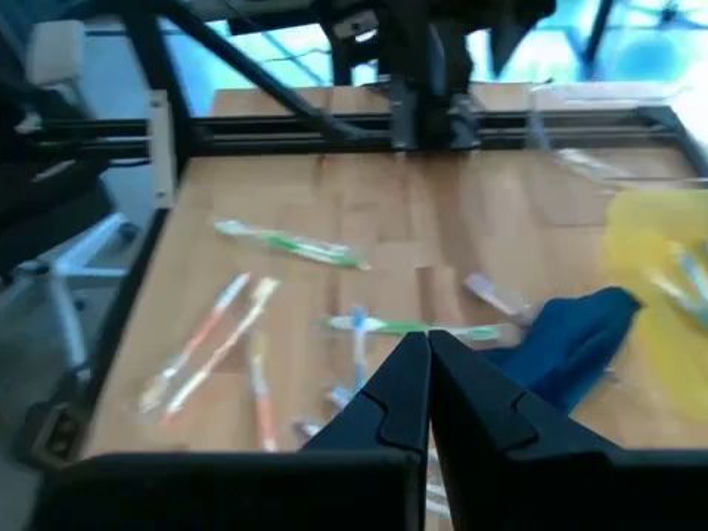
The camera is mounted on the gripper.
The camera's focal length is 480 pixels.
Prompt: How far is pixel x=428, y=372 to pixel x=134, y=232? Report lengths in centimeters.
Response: That's roughly 183.8 centimeters.

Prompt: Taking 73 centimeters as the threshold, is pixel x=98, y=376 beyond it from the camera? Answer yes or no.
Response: No

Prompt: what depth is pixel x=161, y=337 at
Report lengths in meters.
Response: The depth is 0.517 meters.

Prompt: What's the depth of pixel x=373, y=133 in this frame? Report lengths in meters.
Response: Roughly 0.699 meters.

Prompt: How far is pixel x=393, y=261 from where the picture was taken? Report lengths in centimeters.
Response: 56.5 centimeters from the camera.

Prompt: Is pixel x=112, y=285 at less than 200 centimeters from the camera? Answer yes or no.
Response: Yes

